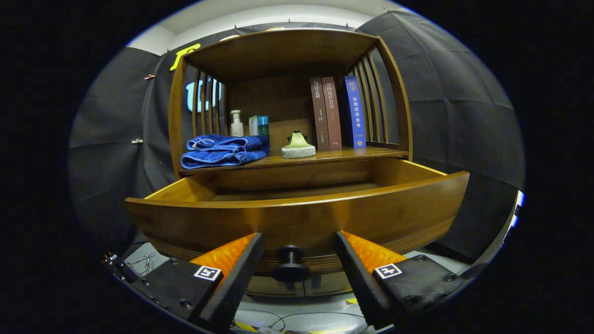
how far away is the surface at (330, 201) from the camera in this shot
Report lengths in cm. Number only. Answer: 13.3
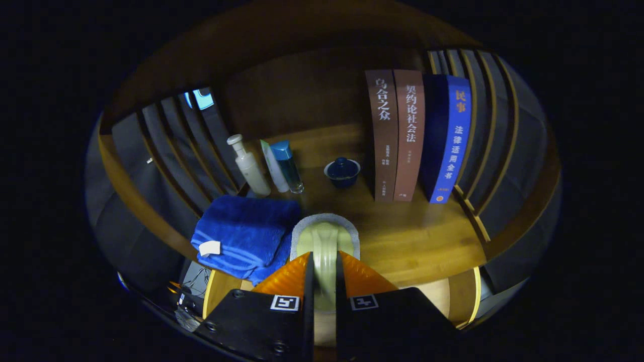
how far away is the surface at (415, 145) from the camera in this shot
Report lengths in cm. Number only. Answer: 20.9
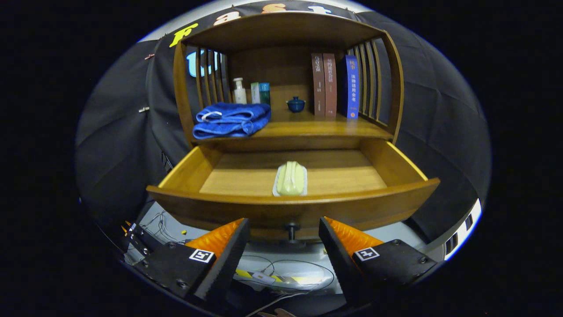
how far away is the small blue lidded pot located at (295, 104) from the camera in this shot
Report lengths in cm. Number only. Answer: 46.4
